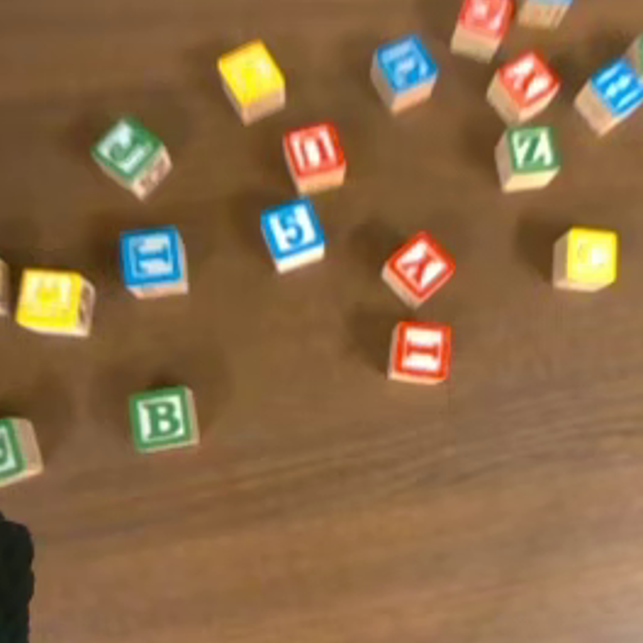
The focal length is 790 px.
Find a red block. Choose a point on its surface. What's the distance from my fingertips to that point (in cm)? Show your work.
Where the fingertips would meet: at (409, 554), depth ~ 9.5 cm
Red block: at (417, 271), depth ~ 46.1 cm
Ahead = object depth - fingertip depth = 46.1 - 9.5 = 36.6 cm
Right of the fingertips ~ 0.1 cm
Down from the fingertips ~ -3.5 cm
Distance = sqrt(ahead**2 + right**2 + down**2) = sqrt(36.6**2 + 0.1**2 + (-3.5)**2) = 36.8 cm
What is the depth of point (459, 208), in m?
0.51
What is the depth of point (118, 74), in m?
0.50
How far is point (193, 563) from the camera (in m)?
0.44
